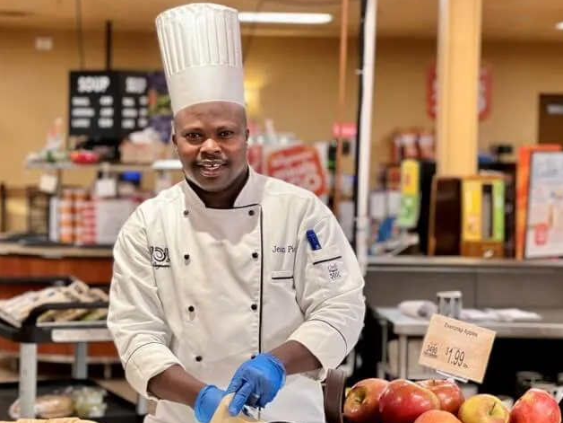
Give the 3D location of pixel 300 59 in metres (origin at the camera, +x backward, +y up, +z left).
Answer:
(-12.66, 2.13, -0.27)

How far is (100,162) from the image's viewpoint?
6945 mm

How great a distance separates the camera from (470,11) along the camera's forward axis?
570 cm

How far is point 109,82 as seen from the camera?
7.43m

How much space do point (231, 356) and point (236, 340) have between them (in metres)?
0.04

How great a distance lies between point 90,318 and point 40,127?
9.16m

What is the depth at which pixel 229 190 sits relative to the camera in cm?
225

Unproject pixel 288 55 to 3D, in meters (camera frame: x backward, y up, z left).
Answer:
(-12.61, 2.18, -0.09)

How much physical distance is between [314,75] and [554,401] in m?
11.2

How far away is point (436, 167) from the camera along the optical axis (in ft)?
18.3

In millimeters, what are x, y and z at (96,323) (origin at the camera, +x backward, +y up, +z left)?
(-3777, -472, 780)

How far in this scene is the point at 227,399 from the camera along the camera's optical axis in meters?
1.74

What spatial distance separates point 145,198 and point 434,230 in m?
2.62

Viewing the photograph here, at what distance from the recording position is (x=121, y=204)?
6.53 meters

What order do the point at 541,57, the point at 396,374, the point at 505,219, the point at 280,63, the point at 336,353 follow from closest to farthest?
the point at 336,353 < the point at 396,374 < the point at 505,219 < the point at 541,57 < the point at 280,63

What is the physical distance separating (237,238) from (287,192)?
0.18m

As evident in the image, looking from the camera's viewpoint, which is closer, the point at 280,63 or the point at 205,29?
the point at 205,29

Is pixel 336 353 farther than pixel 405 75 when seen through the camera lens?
No

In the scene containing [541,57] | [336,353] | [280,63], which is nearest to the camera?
[336,353]

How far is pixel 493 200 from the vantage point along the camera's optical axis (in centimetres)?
466

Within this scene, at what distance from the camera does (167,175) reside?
21.1ft

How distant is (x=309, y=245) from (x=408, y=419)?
643mm

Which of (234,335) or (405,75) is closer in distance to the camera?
(234,335)
